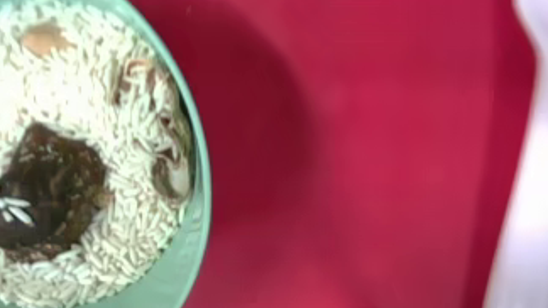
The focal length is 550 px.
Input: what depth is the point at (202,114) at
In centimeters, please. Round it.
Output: roughly 17 centimeters
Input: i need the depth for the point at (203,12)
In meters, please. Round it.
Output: roughly 0.16 meters
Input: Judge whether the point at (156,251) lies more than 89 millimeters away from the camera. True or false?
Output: true
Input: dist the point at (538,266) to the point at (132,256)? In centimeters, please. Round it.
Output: roughly 12 centimeters
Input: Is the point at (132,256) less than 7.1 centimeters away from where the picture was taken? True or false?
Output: false
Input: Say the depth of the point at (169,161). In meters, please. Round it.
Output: roughly 0.15 meters
